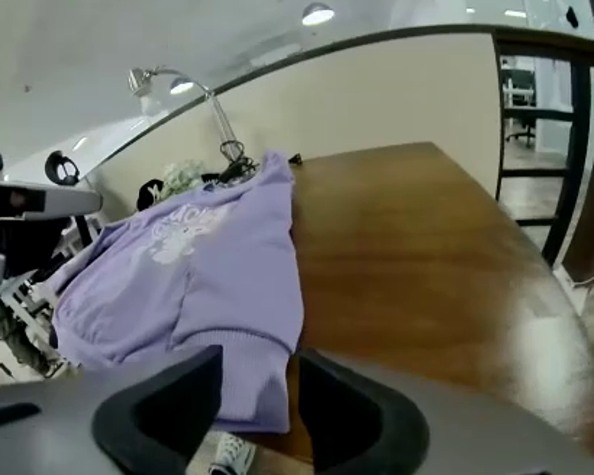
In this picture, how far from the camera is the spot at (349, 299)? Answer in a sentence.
The spot at (349, 299) sits about 16.9 centimeters away.
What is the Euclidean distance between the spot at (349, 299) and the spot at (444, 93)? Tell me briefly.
Somewhere around 54.9 centimeters.
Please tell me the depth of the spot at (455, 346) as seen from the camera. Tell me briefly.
Maybe 11.5 centimeters.
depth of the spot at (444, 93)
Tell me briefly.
Roughly 41.9 centimeters from the viewpoint.
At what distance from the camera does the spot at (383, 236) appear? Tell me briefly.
Close to 22.6 centimeters.
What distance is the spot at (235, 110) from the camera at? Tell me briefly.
Somewhere near 56.4 centimeters.
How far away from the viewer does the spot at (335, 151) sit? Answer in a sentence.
The spot at (335, 151) sits about 56.6 centimeters away.
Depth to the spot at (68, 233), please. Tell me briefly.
About 94.7 centimeters.
